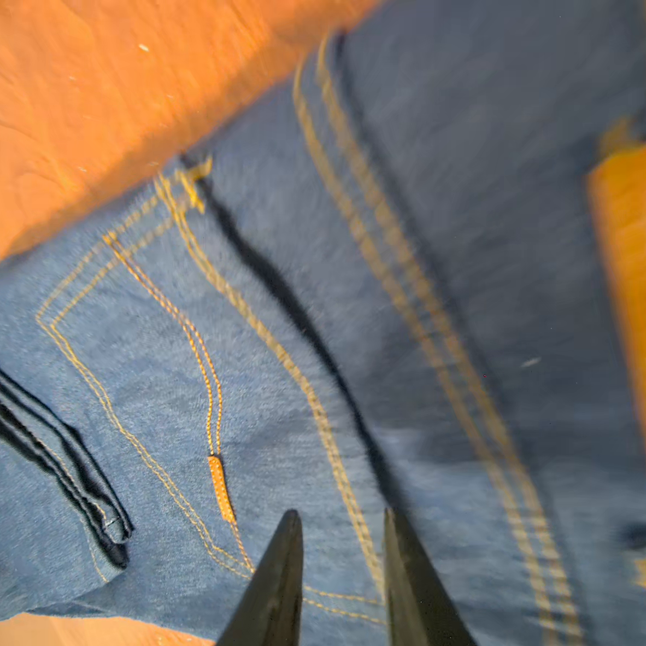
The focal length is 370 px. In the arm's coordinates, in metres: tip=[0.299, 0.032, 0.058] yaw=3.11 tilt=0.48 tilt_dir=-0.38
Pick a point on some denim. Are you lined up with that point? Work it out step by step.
Denim: at (249, 322)
Where the gripper would land: (385, 449)
Gap right in the picture ≈ -0.045 m
Gap up in the picture ≈ 0.039 m
Picture right, in the arm's axes = (cos(yaw), sin(yaw)) = (cos(3.11), sin(3.11)) = (-1.000, 0.032)
Picture up, in the arm's axes = (-sin(yaw), cos(yaw)) = (-0.032, -1.000)
Move = gap right * picture right + gap up * picture up = -0.045 * (-1.000, 0.032) + 0.039 * (-0.032, -1.000) = (0.044, -0.040) m
Target = tip + move = (0.299, 0.032) + (0.044, -0.040) = (0.343, -0.008) m
Distance to move = sqrt(0.044^2 + (-0.040)^2) = 0.059 m
Lined up (within 0.02 m)? 0.059 >= 0.02, so no
